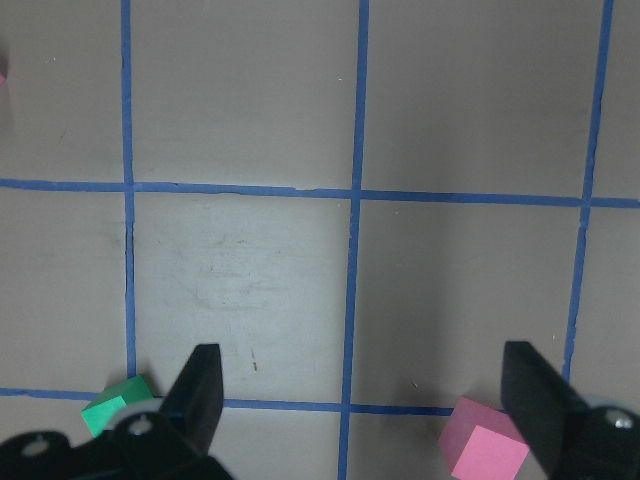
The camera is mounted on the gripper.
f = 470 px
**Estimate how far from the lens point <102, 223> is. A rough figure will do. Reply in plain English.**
Maybe 497 mm.

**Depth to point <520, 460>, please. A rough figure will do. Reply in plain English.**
Its depth is about 464 mm.

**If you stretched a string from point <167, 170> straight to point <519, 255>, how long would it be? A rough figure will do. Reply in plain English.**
Around 380 mm, point to point.

